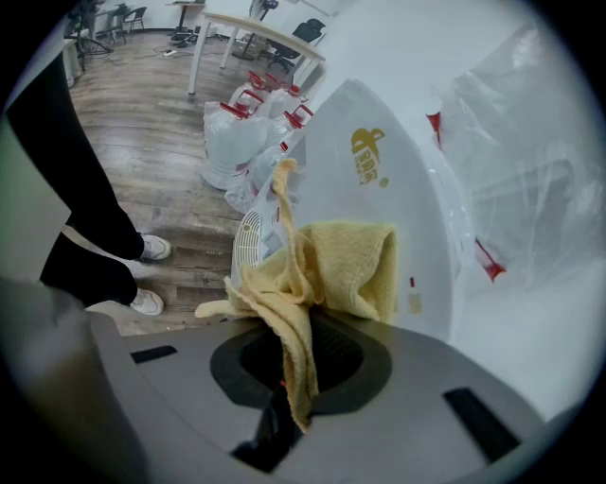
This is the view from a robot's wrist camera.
Tell me how far into the scene the spot at pixel <190, 225> sits, measured from the camera. [cm] Answer in a sentence. Its depth is about 62.6 centimeters.
Tell me how far into the scene the spot at pixel <215, 132> sits, measured from the camera. [cm] Answer in a sentence. Its depth is about 43.2 centimeters.
Tell me how far into the scene the spot at pixel <257, 259> sits, measured from the camera. [cm] Answer in a sentence. Its depth is about 36.7 centimeters.
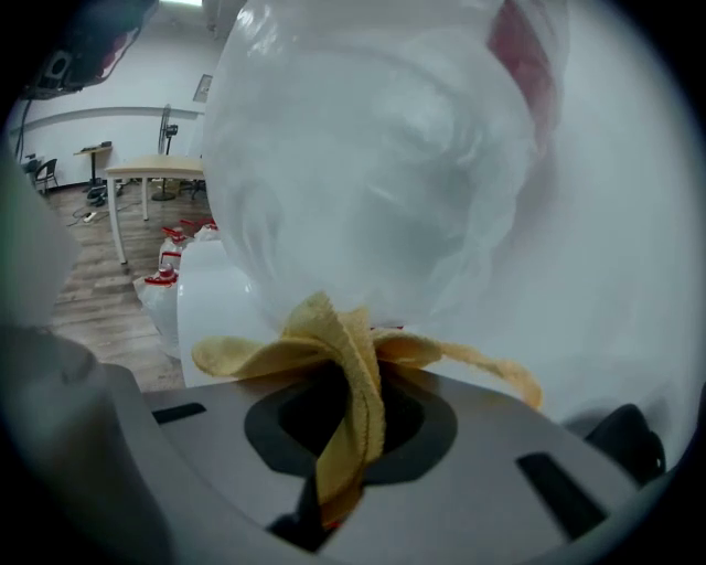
Tell me how far into the scene the spot at pixel <421, 398> sits, measured from the camera. [cm] Answer in a sentence. Its depth is about 5.8 centimeters.
Tell me how far into the scene the spot at pixel <431, 397> sits, measured from the camera. [cm] Answer in a sentence. Its depth is about 5.9 centimeters.
Tell me how far into the scene the spot at pixel <295, 347> sits, measured from the camera. [cm] Answer in a sentence. Its depth is about 9.2 centimeters.
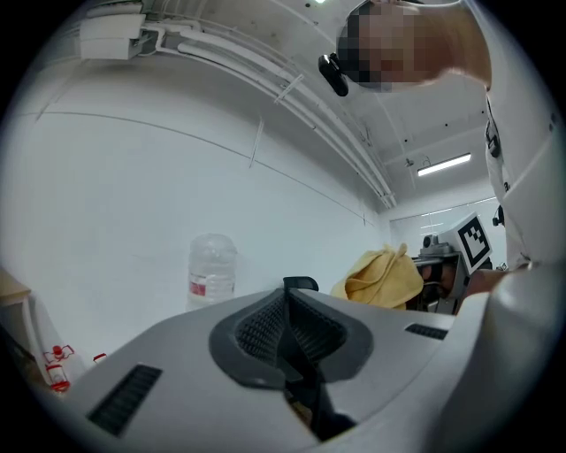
Tell me how far into the scene the spot at pixel <327, 220> sits, measured from the camera. [cm] Answer in a sentence. Its depth is about 158.7 centimeters.
Tell me how far into the scene the spot at pixel <329, 218> sits, measured from the camera. [cm] Answer in a sentence. Its depth is about 161.4 centimeters.
Tell me how far into the scene the spot at pixel <371, 218> sits, measured from the camera. [cm] Answer in a sentence. Its depth is about 271.6 centimeters.
